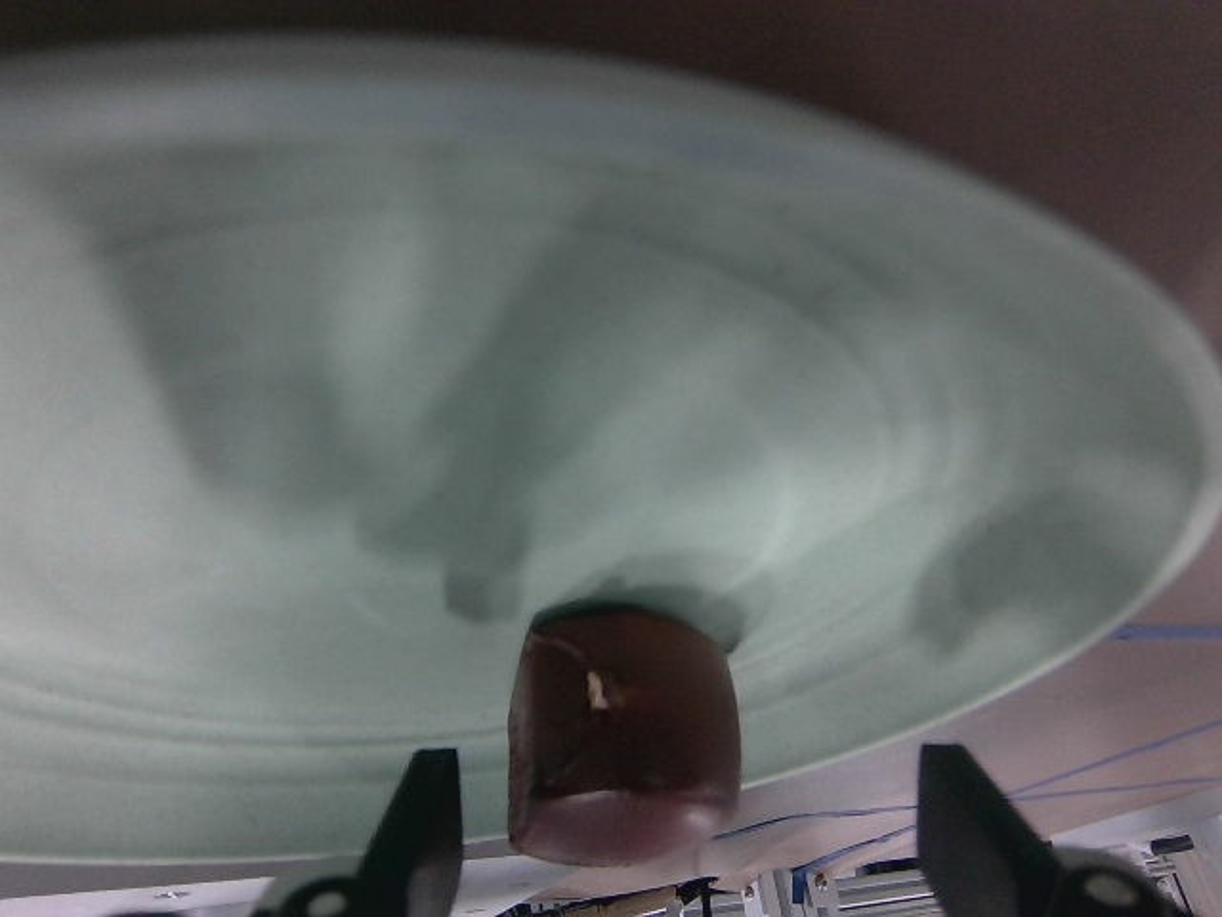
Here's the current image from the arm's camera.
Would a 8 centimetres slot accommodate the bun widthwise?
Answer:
yes
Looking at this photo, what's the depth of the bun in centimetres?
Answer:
13.8 centimetres
